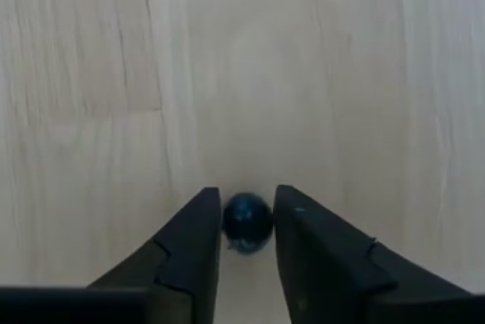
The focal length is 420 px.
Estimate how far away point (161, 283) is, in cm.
6.1
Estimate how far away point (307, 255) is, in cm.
7.9
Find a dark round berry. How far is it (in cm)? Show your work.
Pixel: (246, 220)
Edge pixels: (247, 193), (247, 254)
Apparent size = 254 - 193 = 61 px
Actual size ~ 1.6 cm
Distance from the camera = focal length * actual size / apparent size = 420 * 1.6 / 61 = 11.0 cm
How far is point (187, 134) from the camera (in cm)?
12.3
